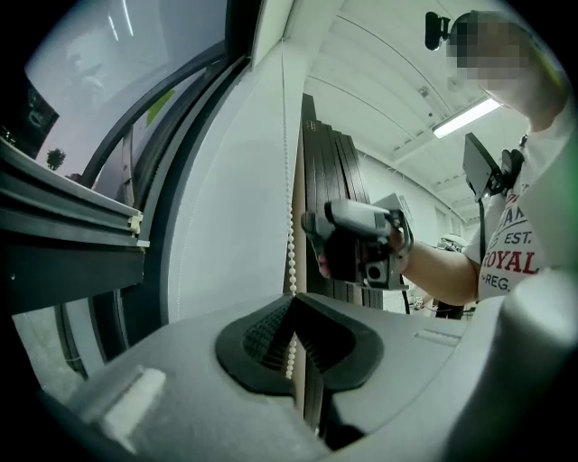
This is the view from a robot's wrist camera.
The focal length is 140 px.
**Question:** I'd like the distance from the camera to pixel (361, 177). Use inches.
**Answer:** 24.0 inches

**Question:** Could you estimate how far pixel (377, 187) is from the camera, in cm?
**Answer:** 188.0 centimetres

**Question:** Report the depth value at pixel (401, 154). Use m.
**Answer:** 1.682 metres

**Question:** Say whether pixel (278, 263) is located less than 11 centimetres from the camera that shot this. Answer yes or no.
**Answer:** No

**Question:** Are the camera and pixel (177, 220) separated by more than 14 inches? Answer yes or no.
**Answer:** No

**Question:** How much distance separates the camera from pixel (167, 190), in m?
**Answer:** 0.212 metres

